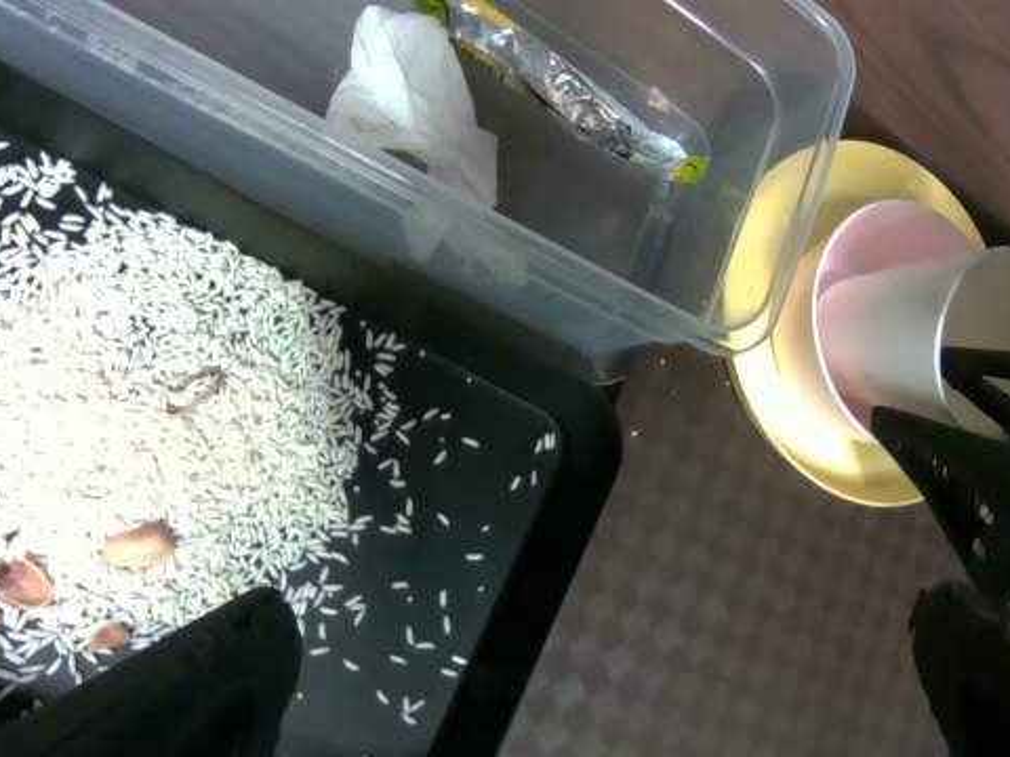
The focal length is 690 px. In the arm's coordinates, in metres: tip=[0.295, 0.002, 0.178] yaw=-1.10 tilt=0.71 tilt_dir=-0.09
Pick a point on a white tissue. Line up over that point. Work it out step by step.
White tissue: pixel (400, 106)
Going straight down, the gripper lands at: (399, 524)
Offset right in the picture ≈ -0.010 m
Offset up in the picture ≈ 0.154 m
Picture right, in the arm's axes = (cos(yaw), sin(yaw)) = (cos(-1.10), sin(-1.10)) = (0.454, -0.891)
Picture up, in the arm's axes = (-sin(yaw), cos(yaw)) = (0.891, 0.454)
Move = offset right · picture right + offset up · picture up = -0.010 · (0.454, -0.891) + 0.154 · (0.891, 0.454) = (0.133, 0.079) m
New position = tip + move = (0.295, 0.002) + (0.133, 0.079) = (0.428, 0.081) m
Length of the move = √(0.133² + 0.079²) = 0.155 m
Lined up before moving (within 0.02 m)? 0.155 ≥ 0.02, so no
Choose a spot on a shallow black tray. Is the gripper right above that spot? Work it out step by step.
Shallow black tray: pixel (522, 400)
Going straight down, the gripper lands at: (399, 524)
Offset right in the picture ≈ 0.049 m
Offset up in the picture ≈ 0.049 m
Picture right, in the arm's axes = (cos(yaw), sin(yaw)) = (cos(-1.10), sin(-1.10)) = (0.454, -0.891)
Picture up, in the arm's axes = (-sin(yaw), cos(yaw)) = (0.891, 0.454)
Move = offset right · picture right + offset up · picture up = 0.049 · (0.454, -0.891) + 0.049 · (0.891, 0.454) = (0.066, -0.021) m
New position = tip + move = (0.295, 0.002) + (0.066, -0.021) = (0.361, -0.019) m
Length of the move = √(0.066² + (-0.021)²) = 0.069 m
Lined up (within 0.02 m)? 0.069 ≥ 0.02, so no
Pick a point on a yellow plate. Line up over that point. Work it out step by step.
Yellow plate: pixel (851, 469)
Going straight down, the gripper lands at: (399, 524)
Offset right in the picture ≈ 0.214 m
Offset up in the picture ≈ 0.021 m
Picture right, in the arm's axes = (cos(yaw), sin(yaw)) = (cos(-1.10), sin(-1.10)) = (0.454, -0.891)
Picture up, in the arm's axes = (-sin(yaw), cos(yaw)) = (0.891, 0.454)
Move = offset right · picture right + offset up · picture up = 0.214 · (0.454, -0.891) + 0.021 · (0.891, 0.454) = (0.116, -0.181) m
New position = tip + move = (0.295, 0.002) + (0.116, -0.181) = (0.411, -0.179) m
Length of the move = √(0.116² + (-0.181)²) = 0.215 m
Lined up before moving (within 0.02 m)? 0.215 ≥ 0.02, so no
